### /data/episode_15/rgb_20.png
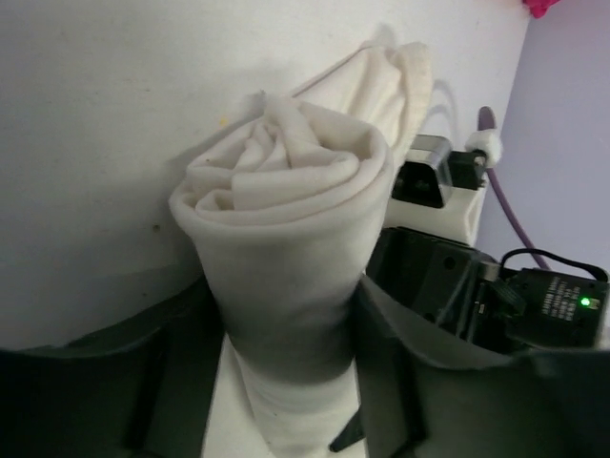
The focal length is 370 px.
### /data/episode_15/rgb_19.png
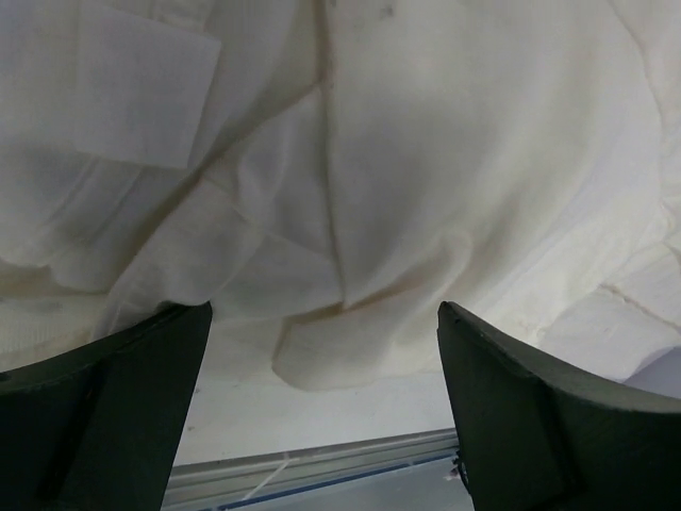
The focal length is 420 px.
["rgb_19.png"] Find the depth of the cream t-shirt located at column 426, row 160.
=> 14.0 cm
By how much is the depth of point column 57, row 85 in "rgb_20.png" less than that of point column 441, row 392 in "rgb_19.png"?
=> 25.1 cm
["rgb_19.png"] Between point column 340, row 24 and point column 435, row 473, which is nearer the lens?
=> point column 340, row 24
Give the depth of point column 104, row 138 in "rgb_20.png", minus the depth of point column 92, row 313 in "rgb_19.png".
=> -3.8 cm
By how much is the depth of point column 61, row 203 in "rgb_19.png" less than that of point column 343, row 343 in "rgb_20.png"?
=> 2.4 cm
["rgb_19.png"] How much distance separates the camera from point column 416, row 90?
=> 12.1 cm
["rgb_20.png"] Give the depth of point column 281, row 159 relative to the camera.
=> 11.0 cm
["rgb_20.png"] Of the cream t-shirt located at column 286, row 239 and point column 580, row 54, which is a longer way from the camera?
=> point column 580, row 54
